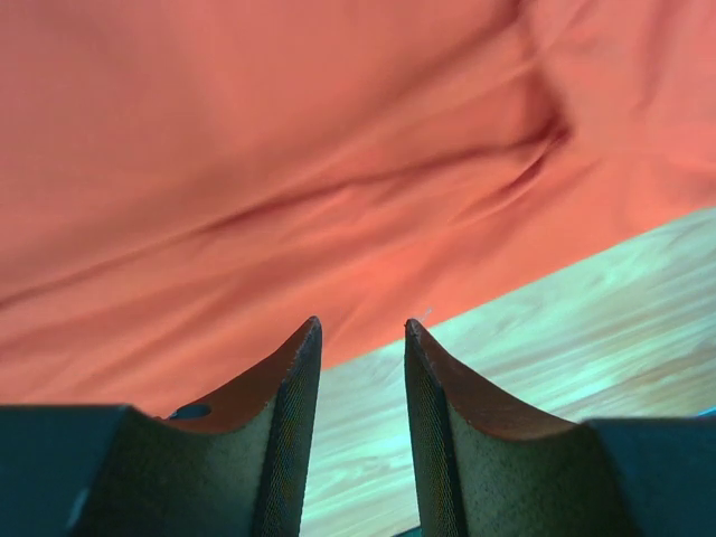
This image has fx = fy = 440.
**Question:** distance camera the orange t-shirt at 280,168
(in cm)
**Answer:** 21.3

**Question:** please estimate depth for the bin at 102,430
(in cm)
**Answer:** no bin in this image

